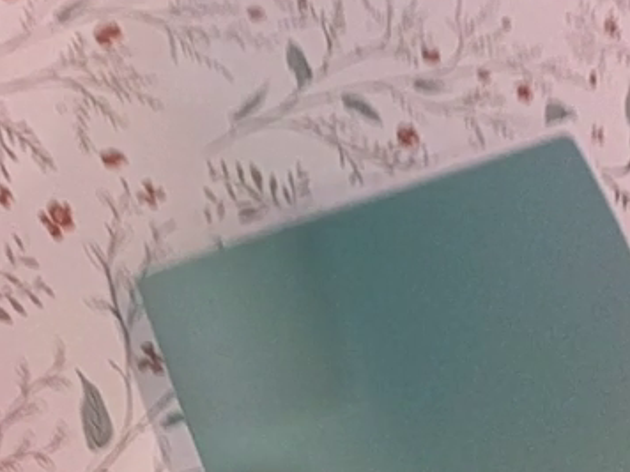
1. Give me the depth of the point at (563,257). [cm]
Roughly 28.5 cm from the viewpoint.
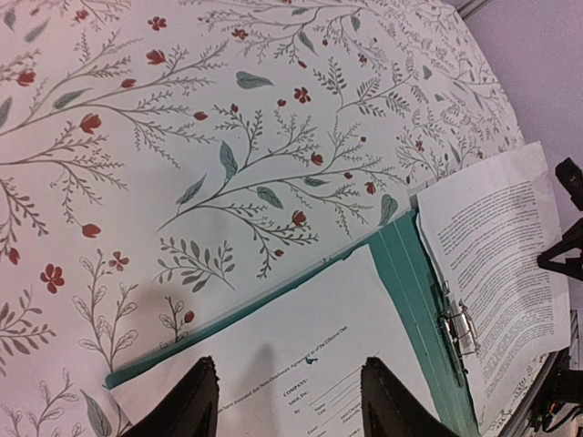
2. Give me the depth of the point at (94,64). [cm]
Roughly 18.4 cm from the viewpoint.
